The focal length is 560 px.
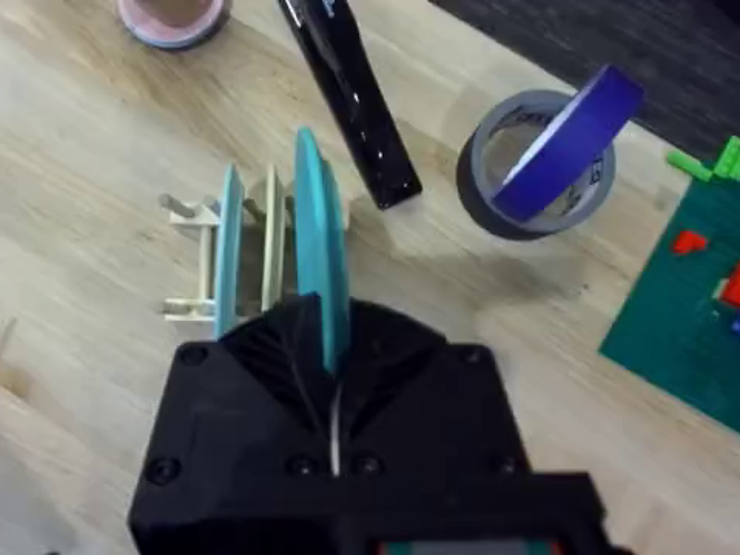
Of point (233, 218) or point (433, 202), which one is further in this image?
point (433, 202)

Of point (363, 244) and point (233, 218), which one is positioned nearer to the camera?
point (233, 218)

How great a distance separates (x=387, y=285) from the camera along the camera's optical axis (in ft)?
1.34

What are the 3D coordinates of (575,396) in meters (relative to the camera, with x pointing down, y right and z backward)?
(0.084, 0.144, -0.409)

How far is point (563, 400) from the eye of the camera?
40.9cm

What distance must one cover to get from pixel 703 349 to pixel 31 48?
537 mm

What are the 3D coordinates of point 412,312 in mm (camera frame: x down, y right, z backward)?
(25, 30, -408)

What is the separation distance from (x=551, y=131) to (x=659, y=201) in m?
0.11

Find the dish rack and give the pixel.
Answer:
(213, 261)

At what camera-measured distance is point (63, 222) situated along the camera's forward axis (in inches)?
15.68

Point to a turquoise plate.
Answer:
[319, 255]

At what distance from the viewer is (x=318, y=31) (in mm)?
362

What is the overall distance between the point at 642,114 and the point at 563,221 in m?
1.12

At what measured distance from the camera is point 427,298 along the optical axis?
1.341ft

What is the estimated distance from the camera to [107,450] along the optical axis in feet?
1.28

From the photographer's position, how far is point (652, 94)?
132.4 centimetres

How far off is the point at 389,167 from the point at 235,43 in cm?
15.5

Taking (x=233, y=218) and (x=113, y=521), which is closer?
(x=233, y=218)

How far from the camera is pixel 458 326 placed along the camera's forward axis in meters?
0.41
